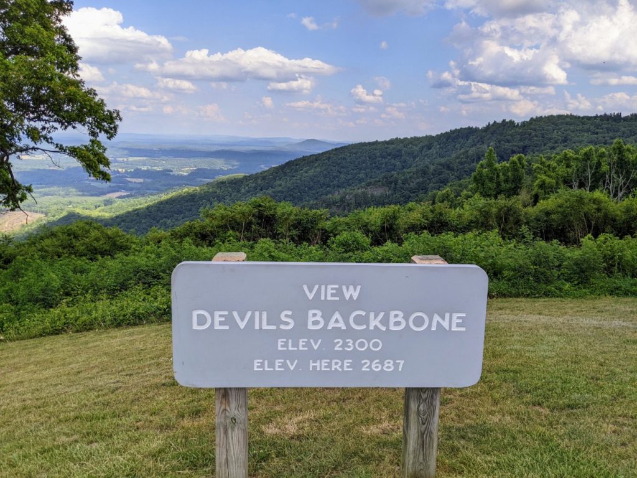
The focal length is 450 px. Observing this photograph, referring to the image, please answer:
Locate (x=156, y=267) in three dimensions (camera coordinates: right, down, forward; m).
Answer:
(-3.80, 0.66, 10.57)

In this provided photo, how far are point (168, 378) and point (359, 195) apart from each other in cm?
5615

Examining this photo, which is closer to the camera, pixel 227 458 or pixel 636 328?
pixel 227 458

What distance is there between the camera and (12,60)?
880cm

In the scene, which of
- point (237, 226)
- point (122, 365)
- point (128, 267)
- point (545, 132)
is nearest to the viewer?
point (122, 365)

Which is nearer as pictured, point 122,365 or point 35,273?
point 122,365

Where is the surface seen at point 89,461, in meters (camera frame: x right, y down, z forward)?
(-1.46, 1.42, 2.87)

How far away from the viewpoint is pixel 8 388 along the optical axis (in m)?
5.00

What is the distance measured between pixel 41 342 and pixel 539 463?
25.2ft

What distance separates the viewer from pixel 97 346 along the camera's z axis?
22.0 feet

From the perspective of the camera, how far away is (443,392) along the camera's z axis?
392cm

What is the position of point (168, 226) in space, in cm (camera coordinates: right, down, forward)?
(-1465, -124, 4397)

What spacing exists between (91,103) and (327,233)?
814cm

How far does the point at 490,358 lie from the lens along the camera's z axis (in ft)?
16.1

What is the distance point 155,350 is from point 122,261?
5.89 m

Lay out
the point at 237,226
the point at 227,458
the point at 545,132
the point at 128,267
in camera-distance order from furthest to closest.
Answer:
the point at 545,132, the point at 237,226, the point at 128,267, the point at 227,458

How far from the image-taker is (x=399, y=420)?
3.44 metres

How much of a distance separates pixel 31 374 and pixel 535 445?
18.4 feet

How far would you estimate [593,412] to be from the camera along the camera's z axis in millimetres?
3404

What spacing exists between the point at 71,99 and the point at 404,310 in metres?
9.75

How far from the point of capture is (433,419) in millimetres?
2506

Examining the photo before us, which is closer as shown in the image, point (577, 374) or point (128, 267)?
point (577, 374)

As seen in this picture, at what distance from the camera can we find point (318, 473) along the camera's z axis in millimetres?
2727
